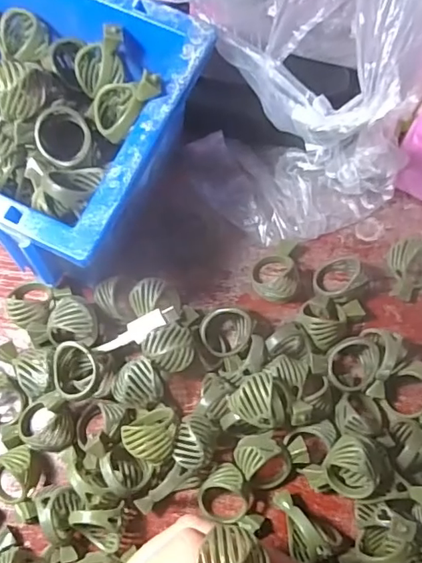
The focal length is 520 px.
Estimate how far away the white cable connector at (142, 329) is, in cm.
25.6
